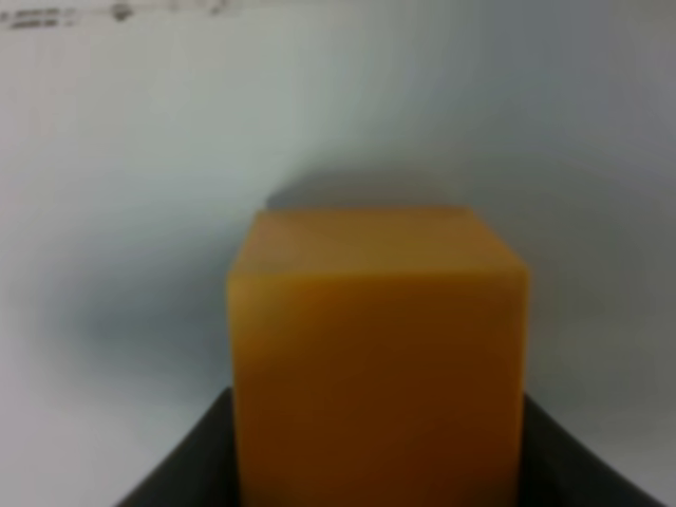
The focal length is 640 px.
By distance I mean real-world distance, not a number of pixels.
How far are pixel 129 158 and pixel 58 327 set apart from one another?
4.0 centimetres

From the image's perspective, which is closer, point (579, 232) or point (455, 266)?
point (455, 266)

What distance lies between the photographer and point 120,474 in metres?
0.113

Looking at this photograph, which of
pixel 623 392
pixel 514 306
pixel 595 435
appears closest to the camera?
pixel 514 306

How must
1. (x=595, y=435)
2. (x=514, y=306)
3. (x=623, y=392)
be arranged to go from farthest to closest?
(x=595, y=435) → (x=623, y=392) → (x=514, y=306)

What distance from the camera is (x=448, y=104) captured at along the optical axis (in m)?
0.119

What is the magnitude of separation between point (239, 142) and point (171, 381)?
5.3 cm

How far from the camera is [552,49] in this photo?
0.377 feet

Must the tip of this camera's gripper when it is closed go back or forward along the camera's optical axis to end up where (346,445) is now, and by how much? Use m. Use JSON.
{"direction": "back", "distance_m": 0.025}

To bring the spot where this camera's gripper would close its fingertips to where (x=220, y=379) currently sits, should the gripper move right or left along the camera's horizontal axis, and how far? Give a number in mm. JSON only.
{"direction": "left", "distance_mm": 28}

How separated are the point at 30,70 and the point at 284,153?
5.1 centimetres

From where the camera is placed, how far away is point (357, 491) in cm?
9.7

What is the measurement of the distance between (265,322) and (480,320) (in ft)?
0.099

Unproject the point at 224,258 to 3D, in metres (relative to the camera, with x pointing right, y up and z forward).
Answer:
(-0.023, -0.001, 0.130)

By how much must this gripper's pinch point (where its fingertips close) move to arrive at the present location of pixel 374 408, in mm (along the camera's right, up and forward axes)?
(2, 7, -26)

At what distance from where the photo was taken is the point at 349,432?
0.095m

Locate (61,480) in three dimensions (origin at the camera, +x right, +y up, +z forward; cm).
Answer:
(-4.0, -3.2, 9.3)

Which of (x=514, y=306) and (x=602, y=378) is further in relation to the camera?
(x=602, y=378)

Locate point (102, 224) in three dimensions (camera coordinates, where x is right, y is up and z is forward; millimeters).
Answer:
(-48, 6, 130)

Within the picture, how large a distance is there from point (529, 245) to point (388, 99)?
3.9 centimetres

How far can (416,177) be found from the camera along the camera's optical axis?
123mm

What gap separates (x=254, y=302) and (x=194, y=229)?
0.045 m

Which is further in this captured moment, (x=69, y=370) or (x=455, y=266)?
(x=69, y=370)

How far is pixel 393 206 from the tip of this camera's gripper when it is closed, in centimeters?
4.0

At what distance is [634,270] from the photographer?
0.123 meters

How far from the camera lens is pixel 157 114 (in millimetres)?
124

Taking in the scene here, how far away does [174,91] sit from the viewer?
12.2 centimetres
